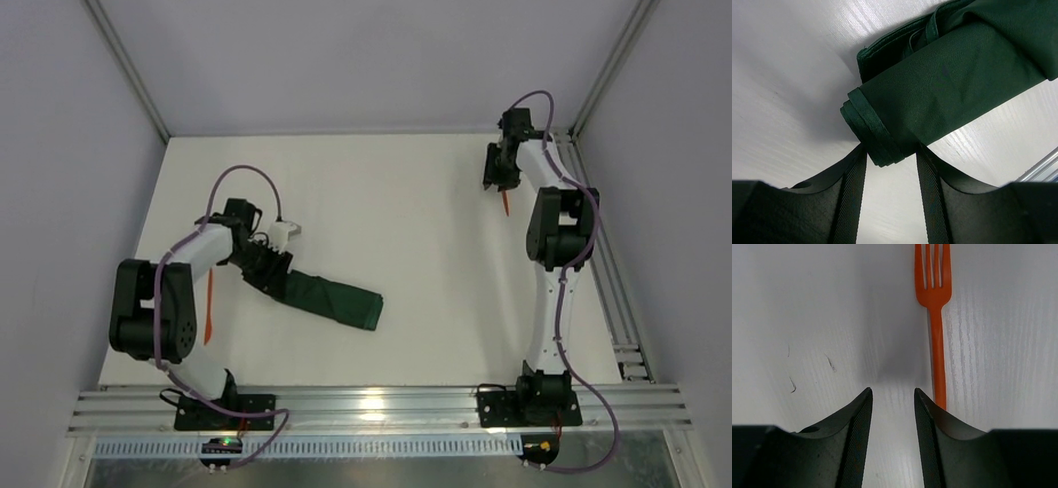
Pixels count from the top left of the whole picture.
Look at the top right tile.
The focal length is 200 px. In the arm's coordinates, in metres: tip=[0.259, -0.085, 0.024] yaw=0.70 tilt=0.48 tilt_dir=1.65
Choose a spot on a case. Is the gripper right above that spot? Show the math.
Case: pixel (951, 86)
Where the gripper would land: (891, 147)
Gap right in the picture ≈ 0.038 m
Gap up in the picture ≈ 0.047 m
Picture right, in the arm's axes = (cos(yaw), sin(yaw)) = (cos(0.70), sin(0.70)) = (0.765, 0.644)
Picture up, in the arm's axes = (-sin(yaw), cos(yaw)) = (-0.644, 0.765)
Move = gap right × picture right + gap up × picture up = 0.038 × (0.765, 0.644) + 0.047 × (-0.644, 0.765) = (-0.001, 0.060) m
Goal = tip + move = (0.259, -0.085) + (-0.001, 0.060) = (0.258, -0.025) m
Distance to move = √((-0.001)² + 0.060²) = 0.060 m
Lined up (within 0.02 m)? 0.060 ≥ 0.02, so no
